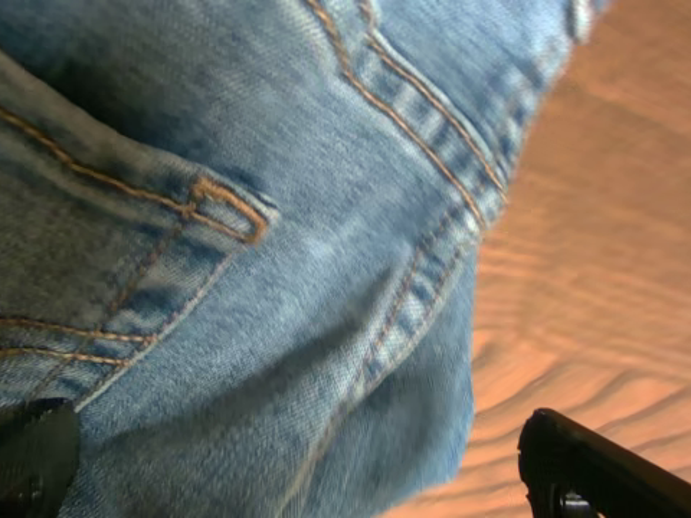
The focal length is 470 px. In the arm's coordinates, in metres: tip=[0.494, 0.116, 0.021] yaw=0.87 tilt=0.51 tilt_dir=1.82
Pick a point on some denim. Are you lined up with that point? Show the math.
Denim: pixel (174, 189)
Where the gripper would land: (266, 385)
Error right in the image ≈ -0.022 m
Error up in the image ≈ 0.049 m
Image right, in the arm's axes = (cos(yaw), sin(yaw)) = (cos(0.87), sin(0.87)) = (0.645, 0.764)
Image up, in the arm's axes = (-sin(yaw), cos(yaw)) = (-0.764, 0.645)
Move = error right × image right + error up × image up = -0.022 × (0.645, 0.764) + 0.049 × (-0.764, 0.645) = (-0.052, 0.015) m
Goal = tip + move = (0.494, 0.116) + (-0.052, 0.015) = (0.442, 0.131) m
Distance to move = √((-0.052)² + 0.015²) = 0.054 m
Lined up (within 0.02 m)? 0.054 ≥ 0.02, so no
